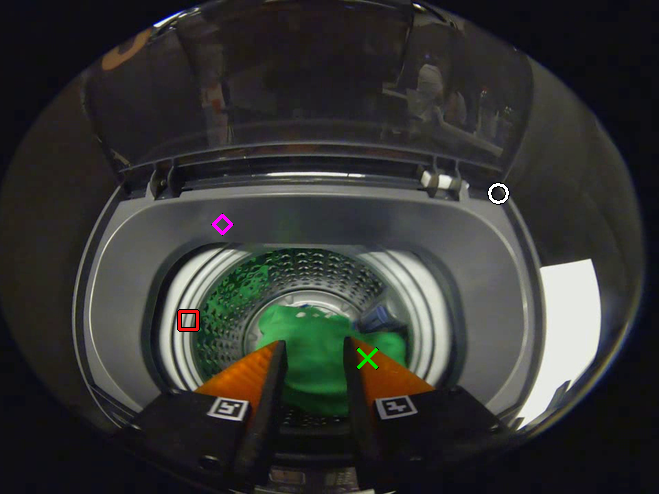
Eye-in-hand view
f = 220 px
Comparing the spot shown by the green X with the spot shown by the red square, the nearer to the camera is the spot shown by the green X.
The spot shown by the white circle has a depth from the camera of 151mm.
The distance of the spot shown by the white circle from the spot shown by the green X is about 184mm.
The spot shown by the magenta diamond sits 153mm from the camera.
